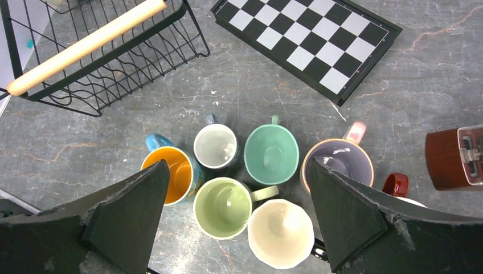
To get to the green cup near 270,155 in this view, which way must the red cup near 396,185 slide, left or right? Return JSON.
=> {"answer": "left"}
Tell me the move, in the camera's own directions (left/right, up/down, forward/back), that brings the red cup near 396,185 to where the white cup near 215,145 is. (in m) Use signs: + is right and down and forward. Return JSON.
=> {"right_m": -0.254, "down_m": -0.051, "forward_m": 0.078}
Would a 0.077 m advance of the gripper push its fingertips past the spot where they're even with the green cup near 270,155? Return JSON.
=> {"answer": false}
